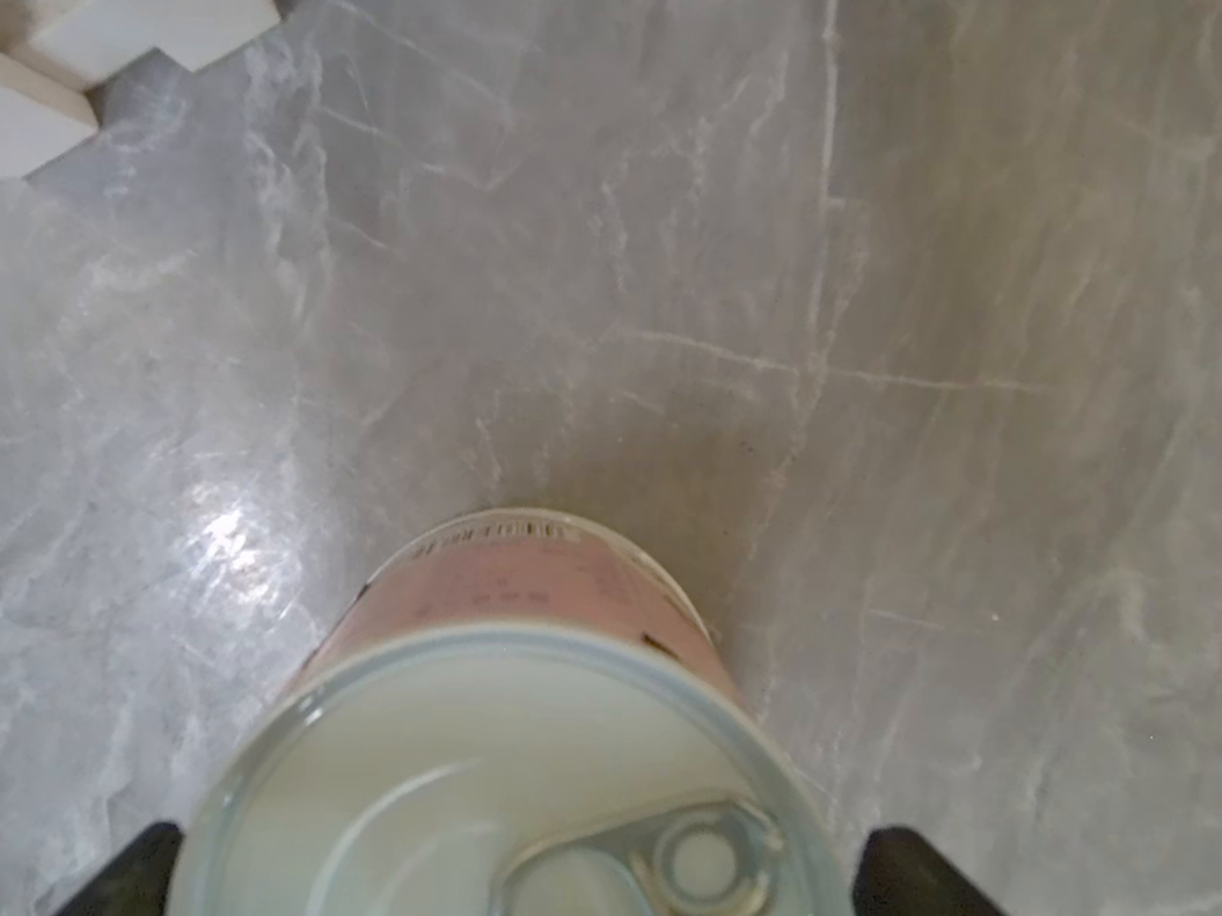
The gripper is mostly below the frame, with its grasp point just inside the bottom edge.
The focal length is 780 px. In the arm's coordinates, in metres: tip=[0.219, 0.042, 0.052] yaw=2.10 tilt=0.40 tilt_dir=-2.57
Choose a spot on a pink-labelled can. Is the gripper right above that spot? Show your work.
Pink-labelled can: at (519, 910)
Where the gripper would land: (516, 869)
Gap right in the picture ≈ 0.000 m
Gap up in the picture ≈ 0.002 m
Picture right, in the arm's axes = (cos(yaw), sin(yaw)) = (cos(2.10), sin(2.10)) = (-0.505, 0.863)
Picture up, in the arm's axes = (-sin(yaw), cos(yaw)) = (-0.863, -0.505)
Move = gap right · picture right + gap up · picture up = 0.000 · (-0.505, 0.863) + 0.002 · (-0.863, -0.505) = (-0.002, -0.001) m
New position = tip + move = (0.219, 0.042) + (-0.002, -0.001) = (0.217, 0.041) m
Length of the move = √((-0.002)² + (-0.001)²) = 0.002 m
Lined up (within 0.02 m)? 0.002 < 0.02, so yes
